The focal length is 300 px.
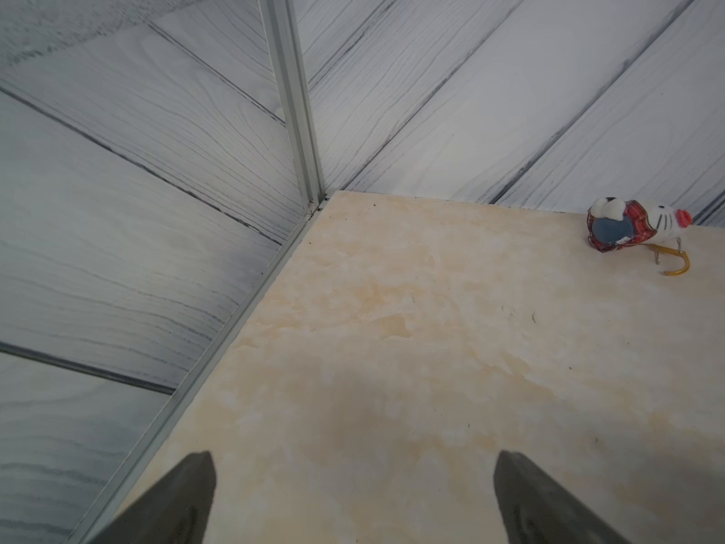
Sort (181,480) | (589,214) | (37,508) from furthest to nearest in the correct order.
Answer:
(589,214) > (37,508) > (181,480)

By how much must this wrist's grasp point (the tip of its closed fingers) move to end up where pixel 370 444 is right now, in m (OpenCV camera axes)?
(0.011, 0.067, 0.132)

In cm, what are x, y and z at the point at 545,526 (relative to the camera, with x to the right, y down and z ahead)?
(4.0, 5.2, 6.6)

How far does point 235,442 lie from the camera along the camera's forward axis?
229 mm

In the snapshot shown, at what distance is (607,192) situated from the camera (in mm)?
374

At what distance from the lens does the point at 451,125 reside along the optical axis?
0.377 meters

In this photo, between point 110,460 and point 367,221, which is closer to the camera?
point 110,460

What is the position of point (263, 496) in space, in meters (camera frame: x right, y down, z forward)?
(-0.071, 0.148, 0.203)

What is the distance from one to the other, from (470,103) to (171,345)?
0.403m

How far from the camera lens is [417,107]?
374 mm

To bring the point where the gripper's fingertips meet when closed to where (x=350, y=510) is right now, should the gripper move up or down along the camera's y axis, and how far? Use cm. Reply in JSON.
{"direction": "down", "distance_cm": 9.4}

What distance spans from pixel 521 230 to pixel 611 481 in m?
0.264

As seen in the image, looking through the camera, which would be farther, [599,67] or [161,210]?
[599,67]

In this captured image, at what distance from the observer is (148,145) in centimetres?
26.5

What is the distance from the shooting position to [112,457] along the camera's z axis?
23.7 centimetres

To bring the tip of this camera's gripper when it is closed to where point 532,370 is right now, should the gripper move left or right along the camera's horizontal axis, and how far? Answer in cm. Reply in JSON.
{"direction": "right", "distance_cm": 14.7}

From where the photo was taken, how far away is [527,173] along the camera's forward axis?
0.384 metres

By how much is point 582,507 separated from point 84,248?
1.022 ft

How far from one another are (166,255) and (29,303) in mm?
104

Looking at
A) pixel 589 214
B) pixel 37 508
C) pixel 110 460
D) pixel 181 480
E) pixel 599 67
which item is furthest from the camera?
pixel 589 214

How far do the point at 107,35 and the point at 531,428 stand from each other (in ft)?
1.384

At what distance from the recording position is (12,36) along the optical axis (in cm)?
18.2

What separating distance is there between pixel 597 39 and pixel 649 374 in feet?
0.954

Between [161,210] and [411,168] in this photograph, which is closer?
[161,210]

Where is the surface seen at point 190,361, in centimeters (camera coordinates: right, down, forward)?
(-18.0, 8.9, 30.3)

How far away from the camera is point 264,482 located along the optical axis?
209 millimetres

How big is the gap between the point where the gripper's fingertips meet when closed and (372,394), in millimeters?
165
